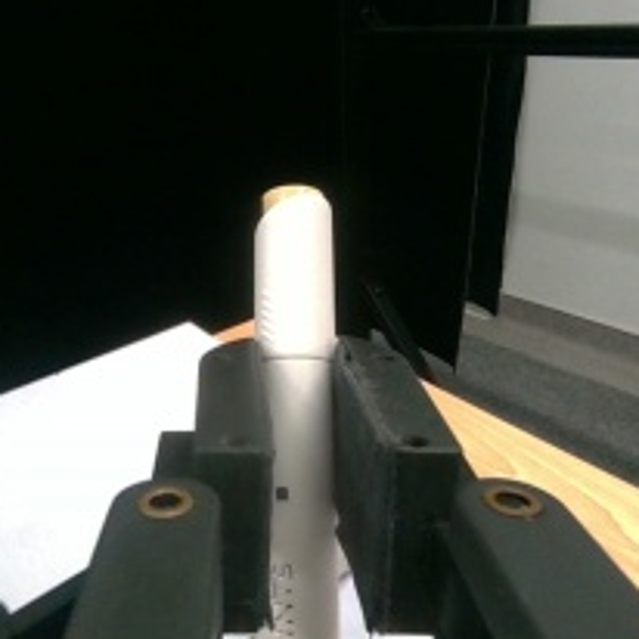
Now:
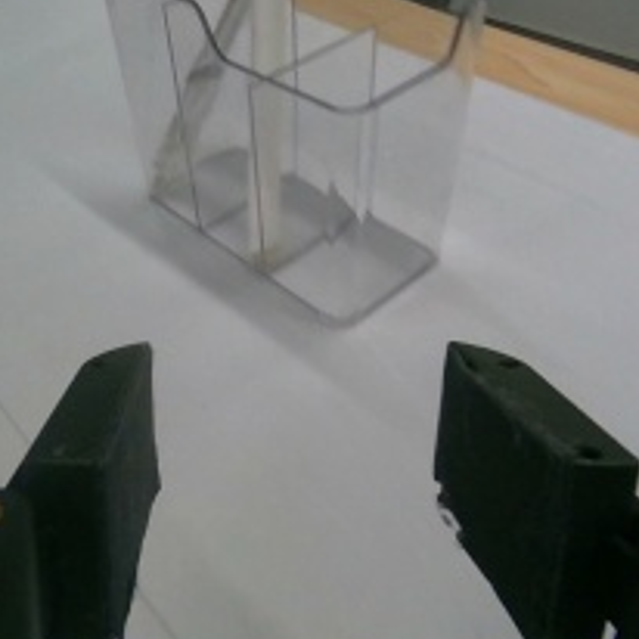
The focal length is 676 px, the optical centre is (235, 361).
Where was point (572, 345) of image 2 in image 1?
out of view
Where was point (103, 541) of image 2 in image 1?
on the gripper
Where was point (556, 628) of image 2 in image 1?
on the gripper
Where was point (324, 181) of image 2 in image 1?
out of view
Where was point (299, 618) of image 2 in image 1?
out of view
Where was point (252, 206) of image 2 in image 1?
out of view
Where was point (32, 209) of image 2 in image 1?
out of view
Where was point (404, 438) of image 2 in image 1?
out of view
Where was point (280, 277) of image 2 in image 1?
out of view
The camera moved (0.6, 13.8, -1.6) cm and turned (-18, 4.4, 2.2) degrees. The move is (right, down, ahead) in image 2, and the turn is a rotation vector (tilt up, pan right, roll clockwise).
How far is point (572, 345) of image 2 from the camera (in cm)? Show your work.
Same point in image 1: out of view, so can't triangulate
Estimated depth ≈ 23.2 cm
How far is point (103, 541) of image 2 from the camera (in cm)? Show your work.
Same point in image 1: it moves with the camera, so can't triangulate
Estimated depth ≈ 7.5 cm
